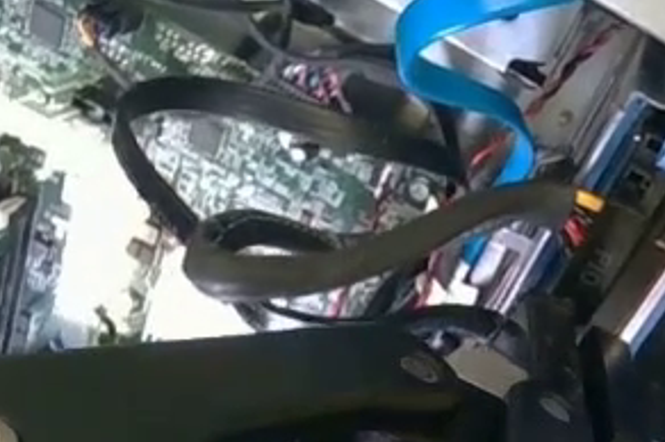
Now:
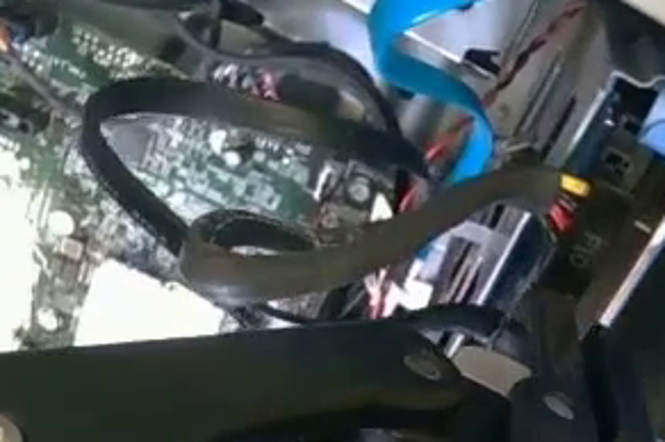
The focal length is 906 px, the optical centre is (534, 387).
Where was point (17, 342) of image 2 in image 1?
[96, 320]
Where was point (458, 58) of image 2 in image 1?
[503, 67]
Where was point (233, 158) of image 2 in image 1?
[299, 154]
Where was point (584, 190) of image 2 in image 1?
[598, 207]
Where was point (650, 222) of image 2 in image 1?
out of view
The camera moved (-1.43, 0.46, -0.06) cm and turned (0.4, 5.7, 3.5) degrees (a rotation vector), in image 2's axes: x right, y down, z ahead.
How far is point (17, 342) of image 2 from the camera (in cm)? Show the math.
In image 1: (96, 320)
Lens distortion: small
With the camera's turn undone = (96, 320) rotated by (-0.4, -5.7, -3.5) degrees = (-24, 354)
Parallax in x = -24 − 17 = -41 px
Pixels from centre = -24 − 534 = -558 px
Depth = (focal length × move right − pixels from centre × move ahead) / parallax = (906 × (-1.43) − (-558) × (-0.06)) / (-41) = (-1295.58 − 33.48) / (-41) = -1329.06 / (-41) = 32.4 cm
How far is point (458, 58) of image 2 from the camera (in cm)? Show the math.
In image 1: (503, 67)
Lens distortion: small
With the camera's turn undone = (503, 67) rotated by (-0.4, -5.7, -3.5) degrees = (393, 76)
Parallax in x = 393 − 458 = -65 px
Pixels from centre = 393 − 534 = -141 px
Depth = (focal length × move right − pixels from centre × move ahead) / parallax = (906 × (-1.43) − (-141) × (-0.06)) / (-65) = (-1295.58 − 8.46) / (-65) = -1304.04 / (-65) = 20.1 cm
